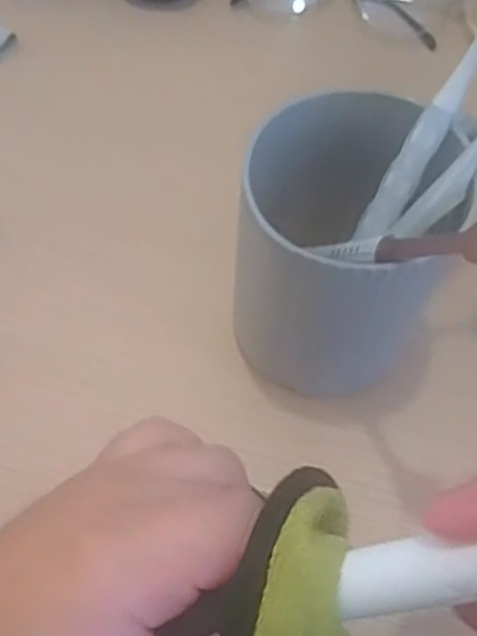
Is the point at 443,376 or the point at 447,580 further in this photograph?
the point at 443,376

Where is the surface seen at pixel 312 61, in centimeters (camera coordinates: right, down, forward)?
(4.2, -14.9, 44.5)

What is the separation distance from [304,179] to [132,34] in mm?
218

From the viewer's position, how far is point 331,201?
0.950 feet

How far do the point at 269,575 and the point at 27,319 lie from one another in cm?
22.8

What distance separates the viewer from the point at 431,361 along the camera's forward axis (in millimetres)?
336

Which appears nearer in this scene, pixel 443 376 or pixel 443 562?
pixel 443 562

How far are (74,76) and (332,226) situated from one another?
0.714 ft

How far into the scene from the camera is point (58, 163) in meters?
0.408

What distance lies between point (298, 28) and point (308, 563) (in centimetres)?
36.0

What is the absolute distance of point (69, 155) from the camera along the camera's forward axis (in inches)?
16.23

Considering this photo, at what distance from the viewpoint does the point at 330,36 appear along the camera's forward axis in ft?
1.465

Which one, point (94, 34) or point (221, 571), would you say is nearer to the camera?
point (221, 571)

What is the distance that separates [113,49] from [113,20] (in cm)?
2.1

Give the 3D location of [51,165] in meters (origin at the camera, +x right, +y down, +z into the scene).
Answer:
(-0.106, -0.085, 0.405)

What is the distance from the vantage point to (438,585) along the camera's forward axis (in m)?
0.152

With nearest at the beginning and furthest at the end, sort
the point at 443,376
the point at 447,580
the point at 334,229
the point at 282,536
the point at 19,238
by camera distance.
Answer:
the point at 447,580 → the point at 282,536 → the point at 334,229 → the point at 443,376 → the point at 19,238

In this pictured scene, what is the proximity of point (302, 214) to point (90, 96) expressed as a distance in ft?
0.651

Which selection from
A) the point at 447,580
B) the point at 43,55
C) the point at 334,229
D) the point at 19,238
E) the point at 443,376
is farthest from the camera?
the point at 43,55

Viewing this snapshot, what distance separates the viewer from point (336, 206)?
0.953 feet

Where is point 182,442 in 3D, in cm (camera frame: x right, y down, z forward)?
(-1.9, 4.1, 23.6)

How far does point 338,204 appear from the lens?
29.0 cm

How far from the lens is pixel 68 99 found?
0.424 m
